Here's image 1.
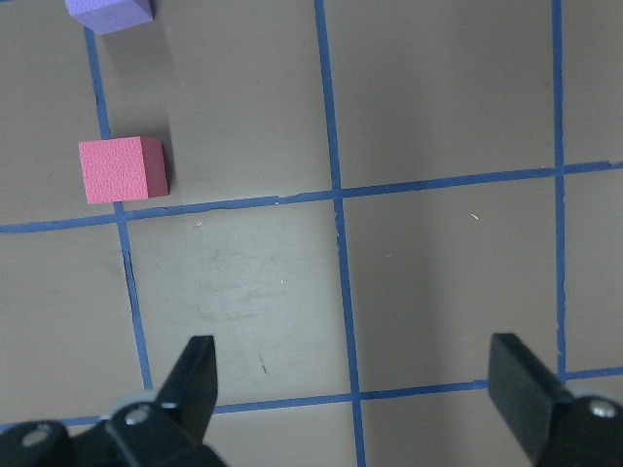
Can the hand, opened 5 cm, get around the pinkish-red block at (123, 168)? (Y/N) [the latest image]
N
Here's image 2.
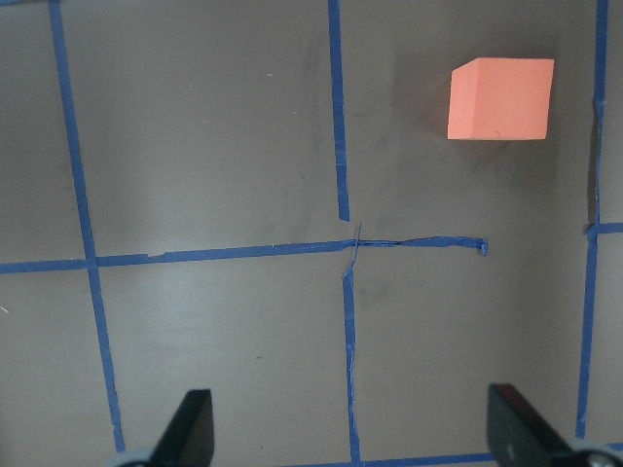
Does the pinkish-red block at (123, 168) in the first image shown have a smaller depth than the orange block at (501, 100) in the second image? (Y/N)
N
